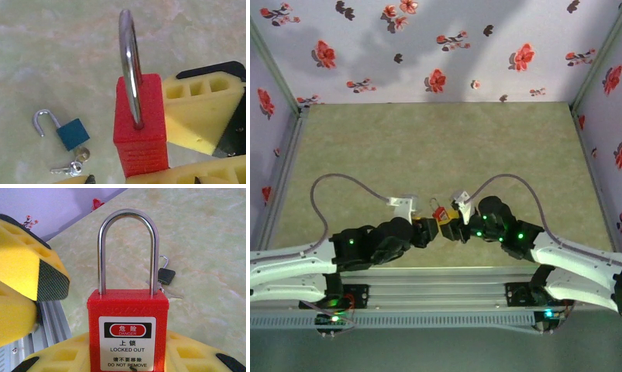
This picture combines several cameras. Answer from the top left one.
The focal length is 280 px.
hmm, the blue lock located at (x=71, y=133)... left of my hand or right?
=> left
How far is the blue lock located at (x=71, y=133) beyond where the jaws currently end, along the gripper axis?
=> 144 mm
